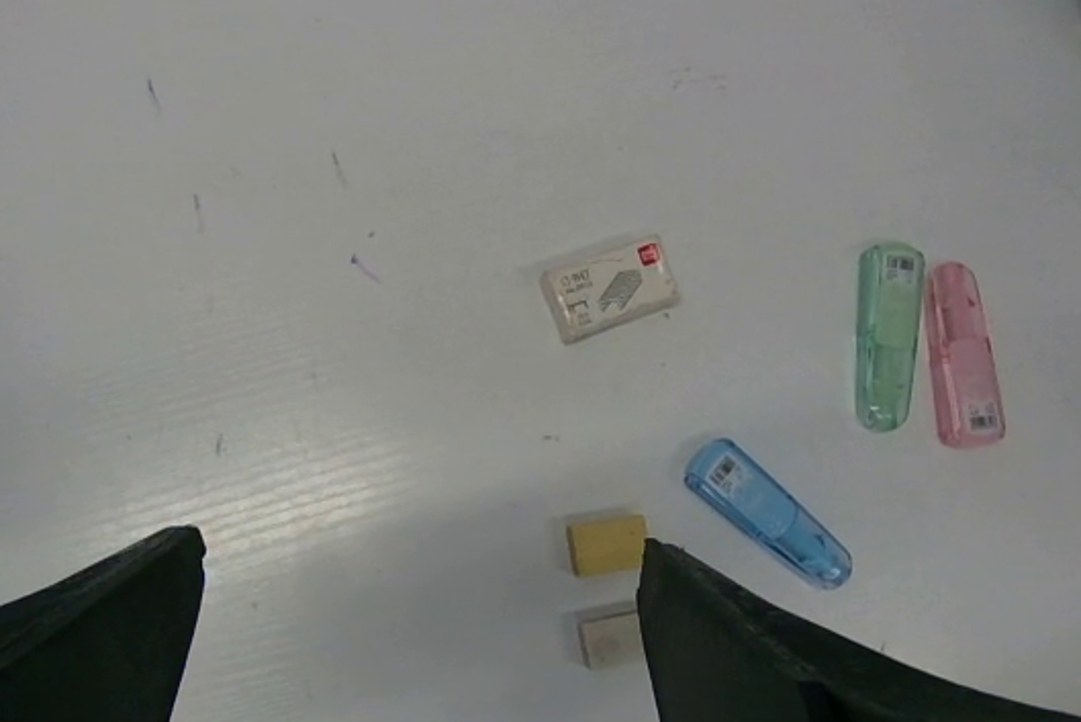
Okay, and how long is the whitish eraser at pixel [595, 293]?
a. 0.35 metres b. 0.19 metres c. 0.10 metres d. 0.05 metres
d. 0.05 metres
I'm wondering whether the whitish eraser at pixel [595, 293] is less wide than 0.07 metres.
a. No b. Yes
b. Yes
